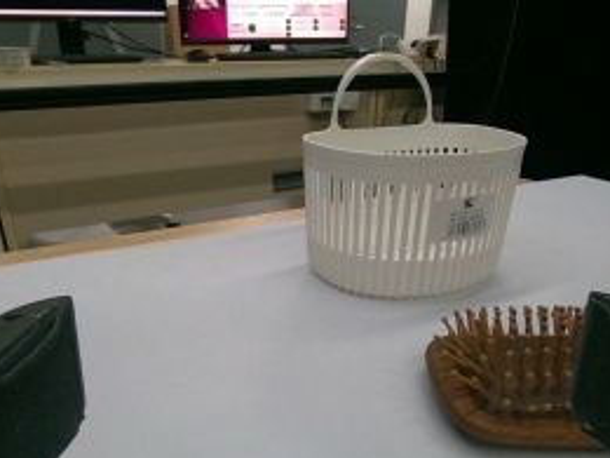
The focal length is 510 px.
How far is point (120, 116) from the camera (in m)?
1.37
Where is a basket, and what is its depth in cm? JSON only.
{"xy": [409, 182], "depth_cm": 31.0}
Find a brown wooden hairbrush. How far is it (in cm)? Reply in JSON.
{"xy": [500, 358], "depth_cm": 23.8}
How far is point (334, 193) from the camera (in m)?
0.34
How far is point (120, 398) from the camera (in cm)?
25.7
